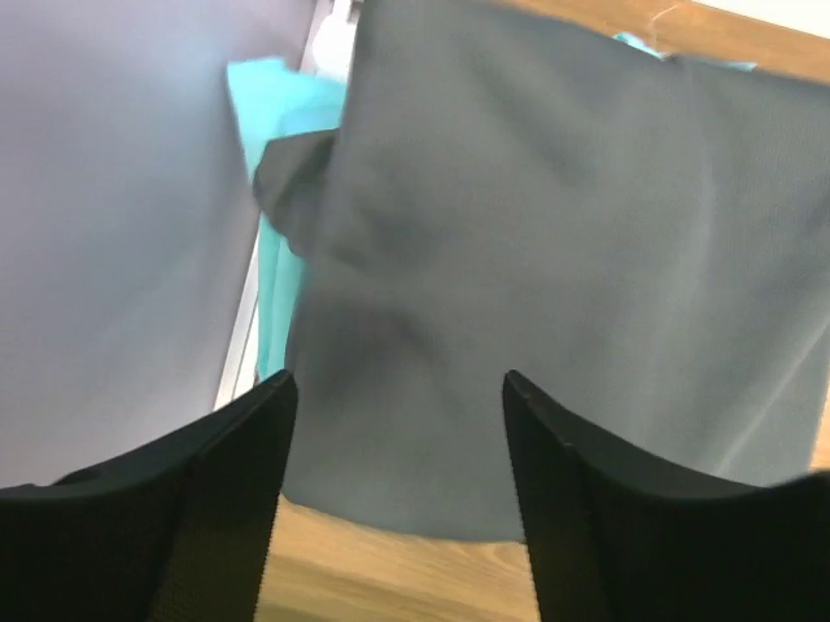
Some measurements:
how far left-right is the grey cloth at (575, 210) relative to the hand
Answer: 0.065 meters right, roughly.
Along the approach axis only, how far from the fingertips to the grey cloth at (575, 210)?
Answer: Approximately 0.070 meters.
